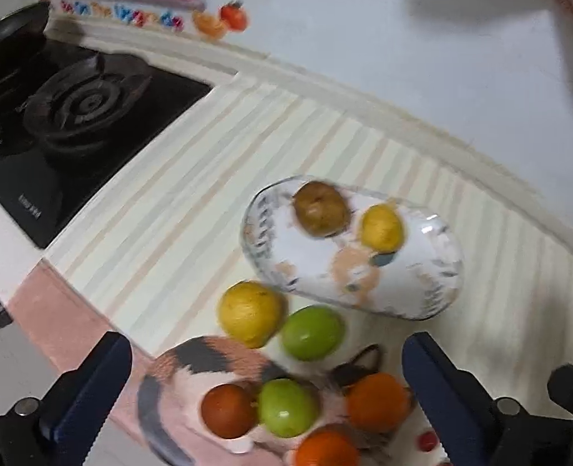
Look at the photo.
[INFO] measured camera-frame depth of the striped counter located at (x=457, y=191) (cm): 48.9
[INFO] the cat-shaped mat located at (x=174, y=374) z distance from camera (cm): 32.7
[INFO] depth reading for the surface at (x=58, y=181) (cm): 43.4
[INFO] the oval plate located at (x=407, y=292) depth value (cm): 38.8
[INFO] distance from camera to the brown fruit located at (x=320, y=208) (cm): 37.3
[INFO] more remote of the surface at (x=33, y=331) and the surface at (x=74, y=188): surface at (x=74, y=188)
